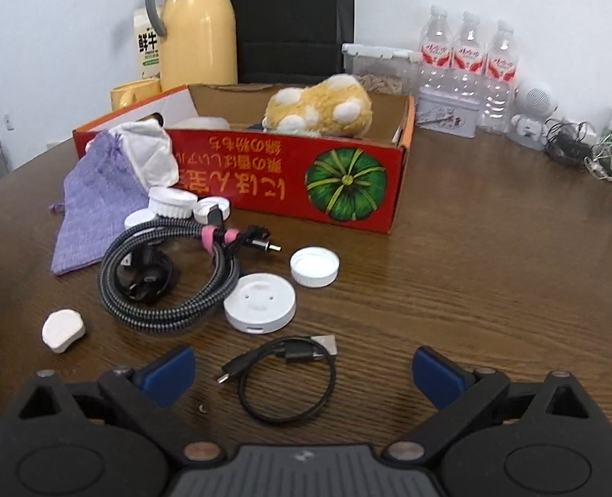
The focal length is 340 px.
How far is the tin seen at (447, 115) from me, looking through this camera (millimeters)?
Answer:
That's 506 millimetres.
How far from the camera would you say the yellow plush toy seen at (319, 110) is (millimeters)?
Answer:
It's roughly 298 millimetres from the lens.
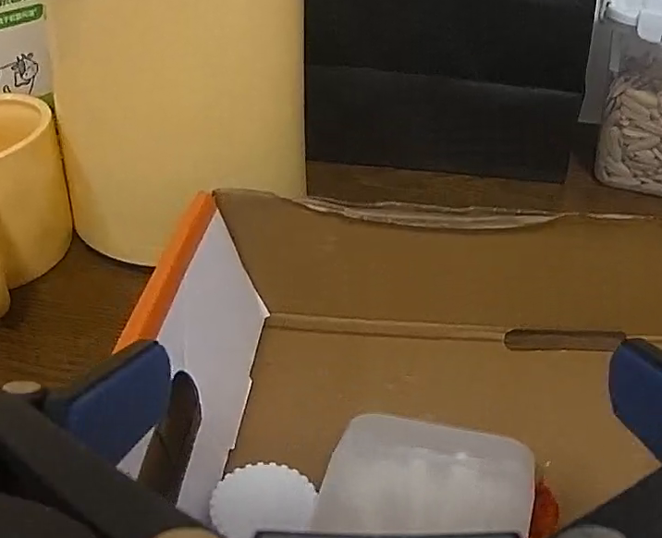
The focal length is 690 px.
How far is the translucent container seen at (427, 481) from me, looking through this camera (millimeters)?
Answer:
That's 200 millimetres.
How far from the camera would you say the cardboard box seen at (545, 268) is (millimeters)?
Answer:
It's roughly 288 millimetres from the lens.
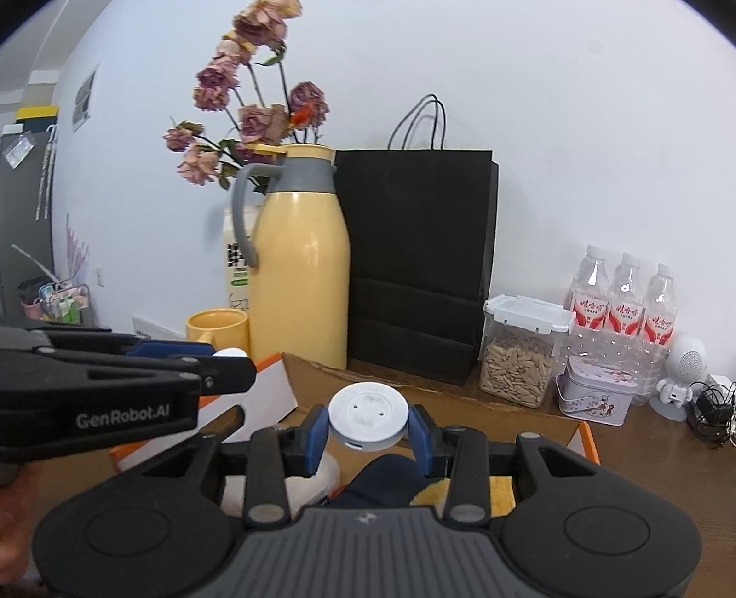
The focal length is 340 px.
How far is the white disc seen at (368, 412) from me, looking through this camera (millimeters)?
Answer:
That's 144 millimetres.
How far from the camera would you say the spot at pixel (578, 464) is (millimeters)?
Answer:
It's roughly 69 millimetres from the lens.
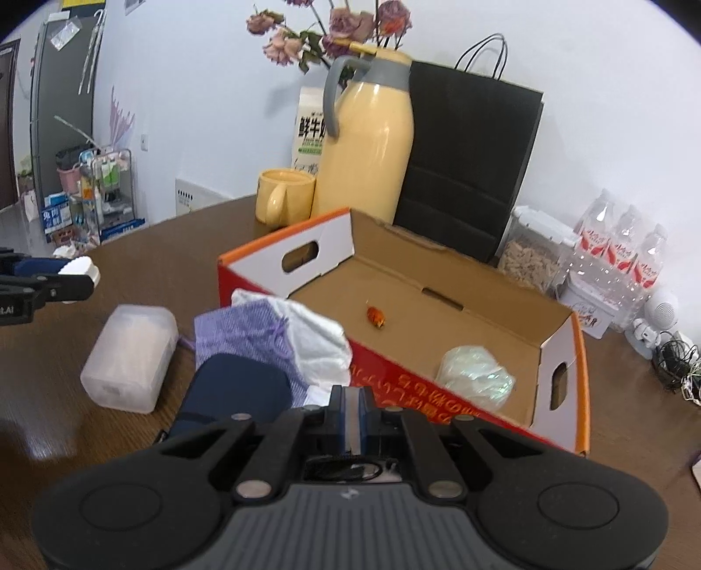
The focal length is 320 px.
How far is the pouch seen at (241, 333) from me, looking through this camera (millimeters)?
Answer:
That's 246 millimetres.
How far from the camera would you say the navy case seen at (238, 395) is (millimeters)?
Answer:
It's roughly 206 millimetres from the lens.
